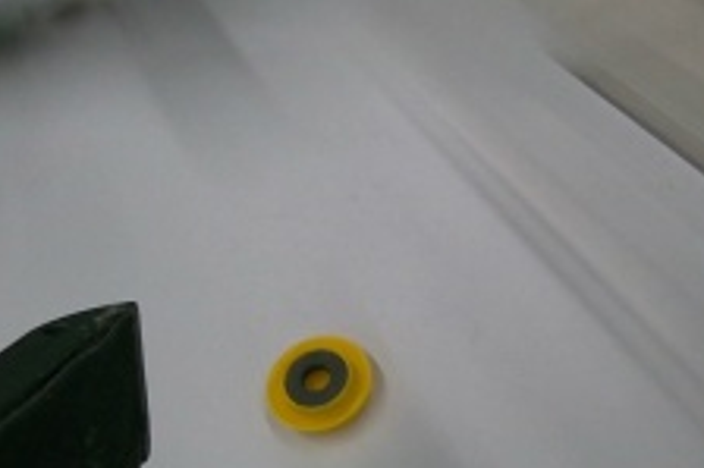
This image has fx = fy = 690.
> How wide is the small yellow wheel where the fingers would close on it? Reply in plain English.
To grasp the small yellow wheel, the gripper must open about 3 cm.
